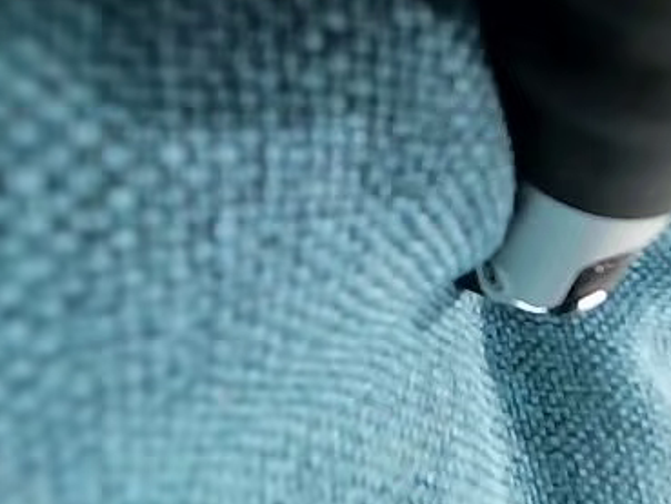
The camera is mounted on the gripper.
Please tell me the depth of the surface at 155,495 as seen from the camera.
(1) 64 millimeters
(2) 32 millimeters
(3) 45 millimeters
1
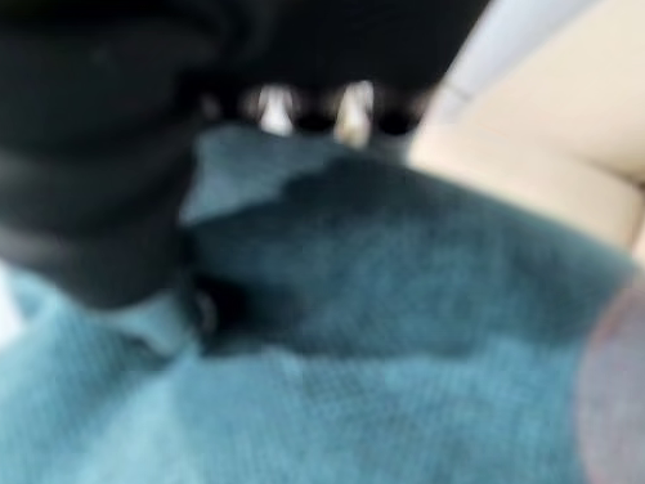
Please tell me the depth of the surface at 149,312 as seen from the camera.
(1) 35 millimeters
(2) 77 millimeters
2
